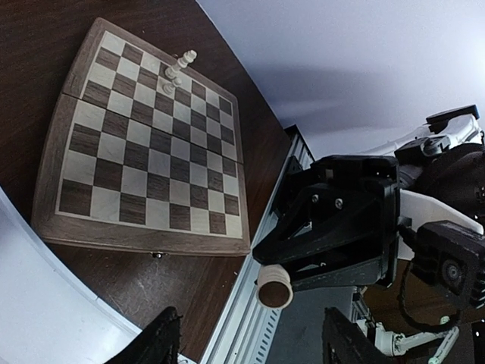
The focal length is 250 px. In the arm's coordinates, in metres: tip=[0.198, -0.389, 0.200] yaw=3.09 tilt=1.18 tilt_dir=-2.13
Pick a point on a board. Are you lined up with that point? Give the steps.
Board: at (142, 171)
Going straight down, the gripper lands at: (114, 308)
Error right in the picture ~ 0.006 m
Error up in the picture ~ 0.144 m
Picture right, in the arm's axes = (cos(yaw), sin(yaw)) = (cos(3.09), sin(3.09)) = (-0.999, 0.052)
Picture up, in the arm's axes = (-sin(yaw), cos(yaw)) = (-0.052, -0.999)
Move = error right * picture right + error up * picture up = 0.006 * (-0.999, 0.052) + 0.144 * (-0.052, -0.999) = (-0.013, -0.144) m
New position = tip + move = (0.198, -0.389) + (-0.013, -0.144) = (0.185, -0.533) m
Length of the move = sqrt((-0.013)**2 + (-0.144)**2) = 0.145 m
Lined up (within 0.02 m)? 0.145 >= 0.02, so no
